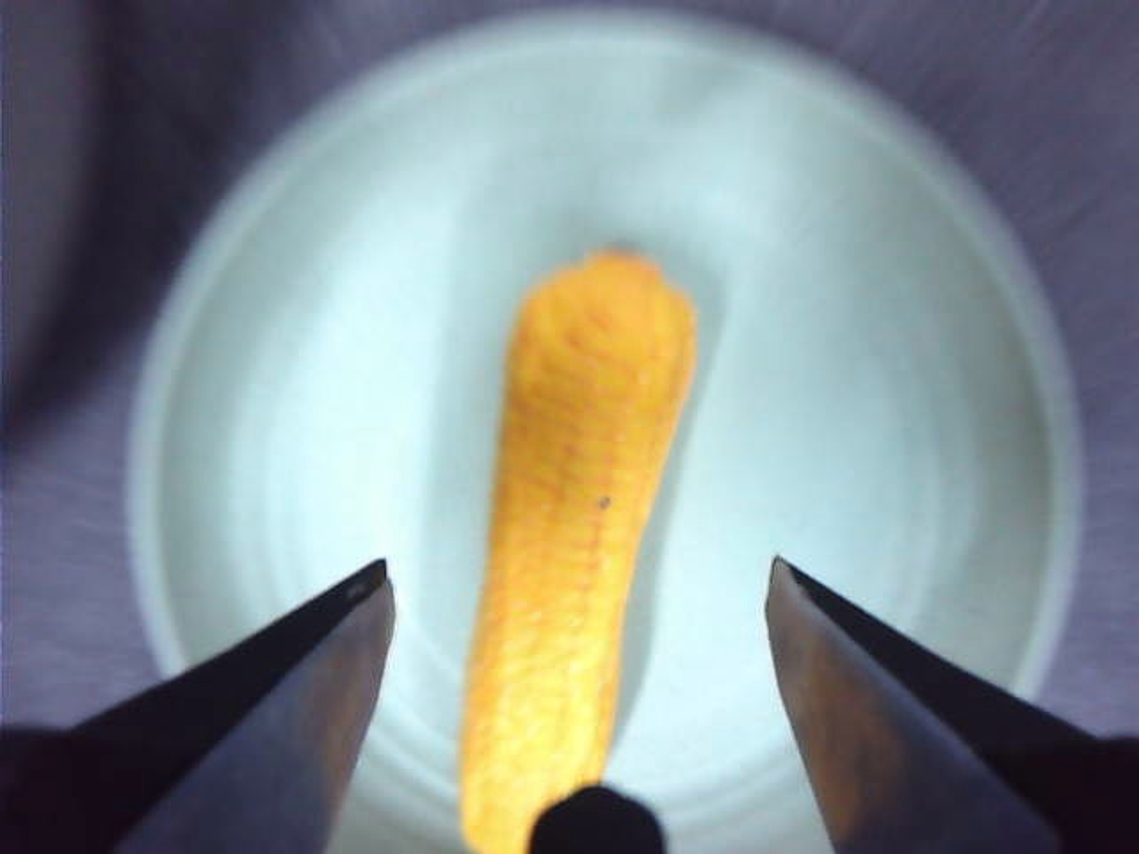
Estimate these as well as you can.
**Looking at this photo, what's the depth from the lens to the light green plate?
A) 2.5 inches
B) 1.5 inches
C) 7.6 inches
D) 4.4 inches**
C

